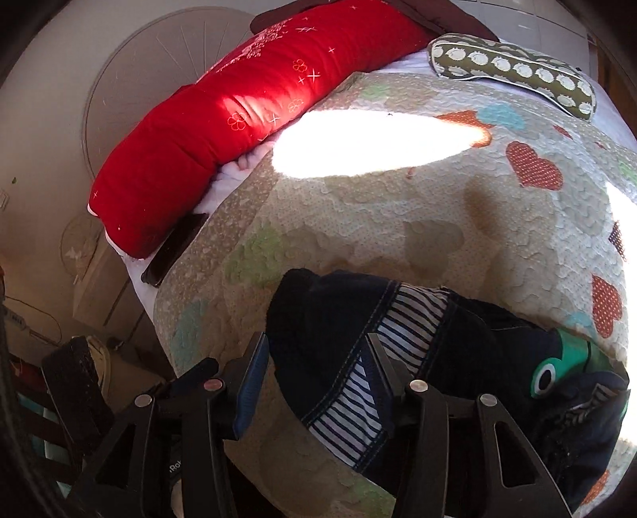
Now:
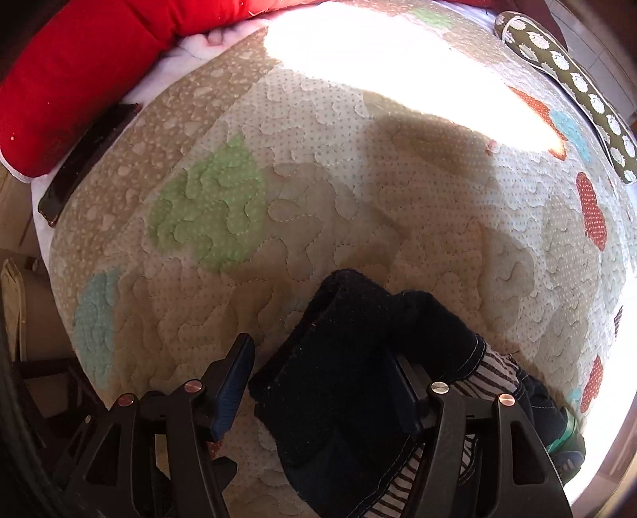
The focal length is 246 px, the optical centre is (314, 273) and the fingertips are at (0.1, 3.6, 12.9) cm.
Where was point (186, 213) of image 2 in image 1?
[245, 265]
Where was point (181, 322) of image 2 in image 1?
[243, 315]
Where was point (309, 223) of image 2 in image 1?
[305, 254]
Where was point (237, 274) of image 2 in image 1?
[272, 286]
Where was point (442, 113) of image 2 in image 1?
[372, 169]
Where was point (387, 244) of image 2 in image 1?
[345, 253]
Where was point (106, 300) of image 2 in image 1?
[199, 313]
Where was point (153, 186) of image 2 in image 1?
[225, 255]
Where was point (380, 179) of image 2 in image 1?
[337, 222]
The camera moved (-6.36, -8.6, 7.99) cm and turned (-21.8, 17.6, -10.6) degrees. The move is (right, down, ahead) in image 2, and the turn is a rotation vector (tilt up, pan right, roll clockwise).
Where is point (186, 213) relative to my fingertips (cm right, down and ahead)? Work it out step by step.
Match in image 1: (245, 265)
Lens distortion: significant, but it mostly cancels in the depth
Without the rotation = (245, 265) rotated by (21.8, -17.6, 10.6) degrees = (152, 130)
Parallax in y = 130 - 213 = -83 px
Pixels from centre = 130 - 273 = -143 px
Depth = (focal length * move down - pixels from centre * move ahead) / parallax = (246 * (-8.6) - (-143) * 7.99) / (-83) = (-2115.6 - (-1142.57)) / (-83) = -973.03 / (-83) = 11.7 cm
Right of the camera ≈ -6.9 cm
Down from the camera ≈ -3.3 cm
From the fingertips = (right, down, depth) - fingertips = (-6.9, -3.3, 11.7) - (0.1, 3.6, 12.9) = (-7.0, -6.9, -1.2) cm
If I closed now, would that point be between the fingertips? no
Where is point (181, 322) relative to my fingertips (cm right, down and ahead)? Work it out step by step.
Match in image 1: (243, 315)
Lens distortion: significant, but it mostly cancels in the depth
Without the rotation = (243, 315) rotated by (21.8, -17.6, 10.6) degrees = (148, 195)
Parallax in y = 195 - 322 = -127 px
Pixels from centre = 195 - 273 = -78 px
Depth = (focal length * move down - pixels from centre * move ahead) / parallax = (246 * (-8.6) - (-78) * 7.99) / (-127) = (-2115.6 - (-623.22)) / (-127) = -1492.38 / (-127) = 11.8 cm
Right of the camera ≈ -7.3 cm
Down from the camera ≈ 2.6 cm
From the fingertips = (right, down, depth) - fingertips = (-7.3, 2.6, 11.8) - (0.1, 3.6, 12.9) = (-7.4, -1.0, -1.1) cm
If I closed now, would that point be between the fingertips? no
